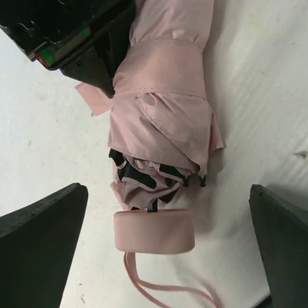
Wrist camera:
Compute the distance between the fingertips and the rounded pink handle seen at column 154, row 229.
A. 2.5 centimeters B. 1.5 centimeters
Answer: A.
